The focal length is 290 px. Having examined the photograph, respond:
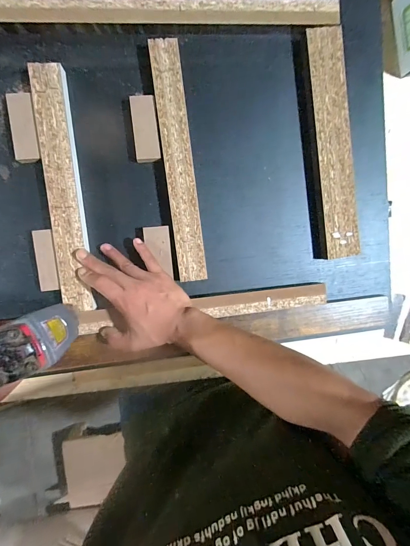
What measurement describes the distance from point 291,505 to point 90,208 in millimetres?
381

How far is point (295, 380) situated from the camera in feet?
0.915

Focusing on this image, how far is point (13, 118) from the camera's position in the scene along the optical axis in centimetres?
36.4

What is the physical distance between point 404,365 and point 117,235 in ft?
5.338

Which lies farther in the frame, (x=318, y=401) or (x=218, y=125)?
(x=218, y=125)

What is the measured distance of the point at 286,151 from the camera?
0.421 meters

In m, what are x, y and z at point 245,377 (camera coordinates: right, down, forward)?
(0.043, 0.111, 0.309)

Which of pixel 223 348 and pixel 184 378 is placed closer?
pixel 223 348

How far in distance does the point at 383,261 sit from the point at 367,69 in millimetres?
285

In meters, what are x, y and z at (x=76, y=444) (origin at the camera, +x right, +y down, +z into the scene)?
(-0.530, 0.704, 1.196)

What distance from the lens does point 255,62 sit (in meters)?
0.398

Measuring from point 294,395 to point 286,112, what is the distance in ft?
1.227

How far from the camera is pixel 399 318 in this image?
1.601 feet

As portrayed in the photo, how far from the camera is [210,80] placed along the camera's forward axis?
15.78 inches

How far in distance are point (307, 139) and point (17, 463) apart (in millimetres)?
1623

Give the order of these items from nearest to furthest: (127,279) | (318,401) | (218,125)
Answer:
1. (318,401)
2. (127,279)
3. (218,125)

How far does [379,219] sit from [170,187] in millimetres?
322

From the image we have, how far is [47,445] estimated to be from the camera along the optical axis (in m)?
1.259

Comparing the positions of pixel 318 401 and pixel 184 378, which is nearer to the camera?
pixel 318 401

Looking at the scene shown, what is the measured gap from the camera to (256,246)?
0.427 metres

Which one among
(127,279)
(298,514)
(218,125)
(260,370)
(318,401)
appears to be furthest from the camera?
(218,125)

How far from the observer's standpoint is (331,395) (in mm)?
259

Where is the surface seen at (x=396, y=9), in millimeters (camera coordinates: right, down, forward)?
(279, -383, 422)
